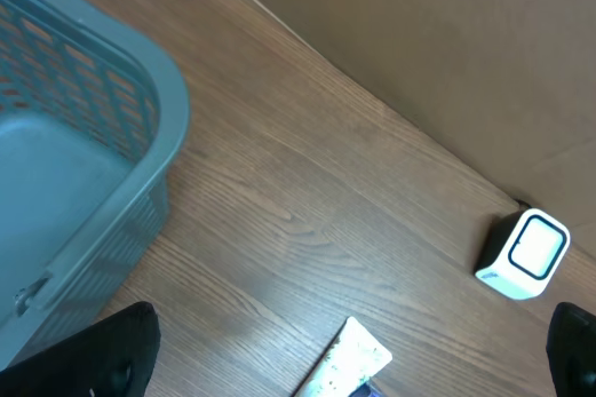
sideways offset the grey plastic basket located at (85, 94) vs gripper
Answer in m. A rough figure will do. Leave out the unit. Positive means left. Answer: 0.25
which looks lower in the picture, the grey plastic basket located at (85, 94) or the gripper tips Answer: the gripper tips
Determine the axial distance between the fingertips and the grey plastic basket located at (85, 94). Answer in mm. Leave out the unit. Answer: 283
